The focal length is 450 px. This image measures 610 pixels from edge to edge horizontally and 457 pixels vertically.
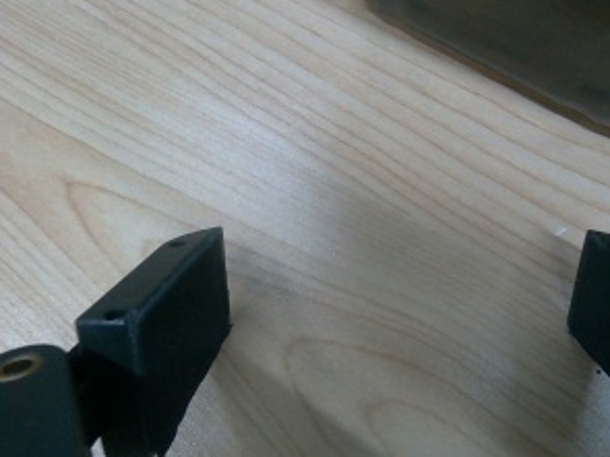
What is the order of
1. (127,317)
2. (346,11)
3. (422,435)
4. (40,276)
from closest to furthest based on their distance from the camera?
(127,317) < (422,435) < (40,276) < (346,11)

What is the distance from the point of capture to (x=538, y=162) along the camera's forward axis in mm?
116

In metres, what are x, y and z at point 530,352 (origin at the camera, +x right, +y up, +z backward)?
(0.049, -0.027, -0.092)

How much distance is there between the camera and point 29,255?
0.118 meters

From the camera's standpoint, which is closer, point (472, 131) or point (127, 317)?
point (127, 317)

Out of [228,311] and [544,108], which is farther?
[544,108]

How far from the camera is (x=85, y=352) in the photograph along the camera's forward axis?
0.065 meters

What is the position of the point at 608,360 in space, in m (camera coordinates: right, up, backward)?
(0.053, -0.023, -0.072)

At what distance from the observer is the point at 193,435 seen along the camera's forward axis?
3.66 inches

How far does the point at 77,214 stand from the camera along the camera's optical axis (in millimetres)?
123

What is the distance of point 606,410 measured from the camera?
8.5cm

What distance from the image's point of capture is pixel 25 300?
0.112 metres

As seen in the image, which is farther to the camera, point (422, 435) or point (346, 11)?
point (346, 11)

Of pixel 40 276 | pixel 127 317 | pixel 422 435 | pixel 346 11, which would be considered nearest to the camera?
pixel 127 317

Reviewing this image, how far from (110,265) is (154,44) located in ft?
0.259

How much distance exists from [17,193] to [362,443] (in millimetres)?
109

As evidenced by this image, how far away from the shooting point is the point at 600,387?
8.7 cm

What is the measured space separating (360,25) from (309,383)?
11.5 centimetres

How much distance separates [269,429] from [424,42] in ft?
0.399

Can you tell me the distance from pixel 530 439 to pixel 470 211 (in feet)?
0.175

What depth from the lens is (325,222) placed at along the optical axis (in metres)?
0.114

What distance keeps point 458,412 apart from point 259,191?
0.071 meters

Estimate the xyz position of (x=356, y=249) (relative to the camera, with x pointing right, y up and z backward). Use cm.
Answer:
(1.3, -0.5, -10.9)
